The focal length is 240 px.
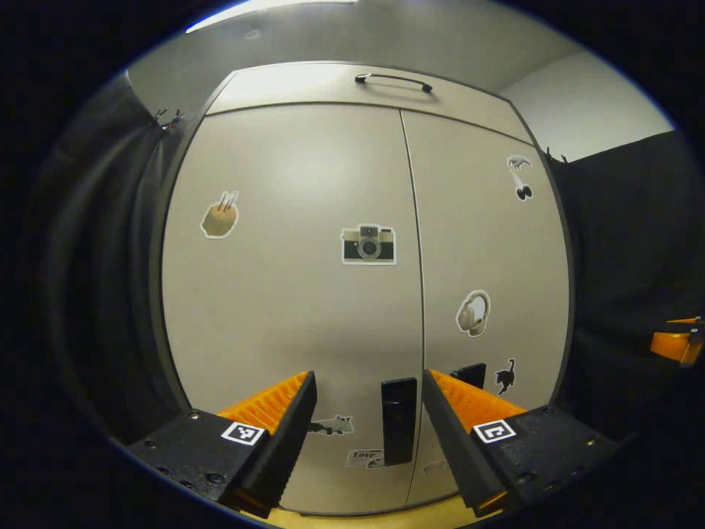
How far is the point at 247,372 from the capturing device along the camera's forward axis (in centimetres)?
17.1

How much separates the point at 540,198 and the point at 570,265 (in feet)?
0.397

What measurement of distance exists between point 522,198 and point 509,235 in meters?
0.073

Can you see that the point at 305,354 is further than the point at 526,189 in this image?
No

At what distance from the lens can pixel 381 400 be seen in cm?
18.4

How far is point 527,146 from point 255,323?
1.507ft

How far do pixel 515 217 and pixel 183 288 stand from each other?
36.3cm

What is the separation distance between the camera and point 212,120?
0.645ft

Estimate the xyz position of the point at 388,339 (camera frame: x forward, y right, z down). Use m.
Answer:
(0.192, 0.030, 0.073)

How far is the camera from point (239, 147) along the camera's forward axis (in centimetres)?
19.5

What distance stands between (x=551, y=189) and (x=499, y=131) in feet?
0.420

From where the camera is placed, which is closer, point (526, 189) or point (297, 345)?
point (297, 345)

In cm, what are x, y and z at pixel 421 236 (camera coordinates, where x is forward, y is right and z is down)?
(20.8, 6.3, -2.9)

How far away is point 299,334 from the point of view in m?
0.182

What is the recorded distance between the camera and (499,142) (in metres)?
0.246

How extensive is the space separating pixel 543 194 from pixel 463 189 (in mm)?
158

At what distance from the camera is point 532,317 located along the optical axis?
0.713 feet

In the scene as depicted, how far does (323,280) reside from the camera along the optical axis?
190 millimetres

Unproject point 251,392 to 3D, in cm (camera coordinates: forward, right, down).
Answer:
(16.9, -9.4, 13.0)

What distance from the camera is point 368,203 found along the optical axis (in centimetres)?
20.4
